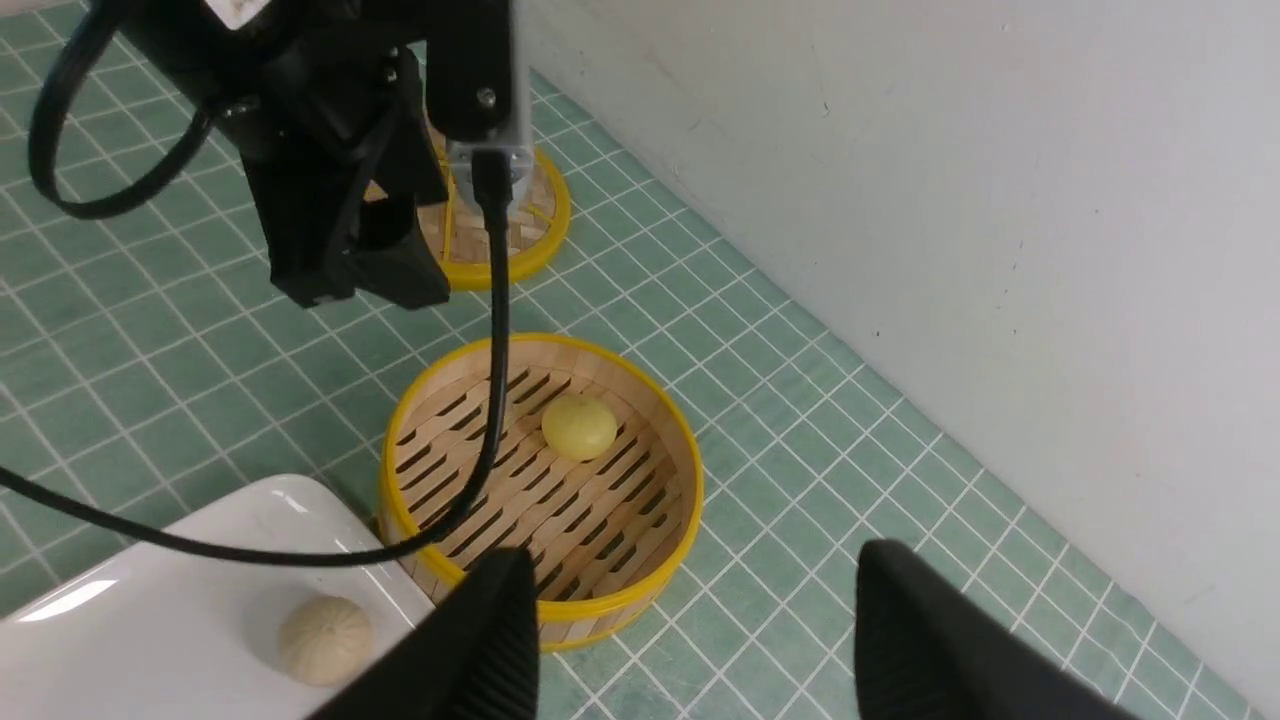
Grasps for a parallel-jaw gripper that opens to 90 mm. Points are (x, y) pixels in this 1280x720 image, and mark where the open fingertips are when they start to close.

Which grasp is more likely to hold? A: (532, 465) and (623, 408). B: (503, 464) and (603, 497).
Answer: A

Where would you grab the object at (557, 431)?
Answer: [[529, 417], [624, 450]]

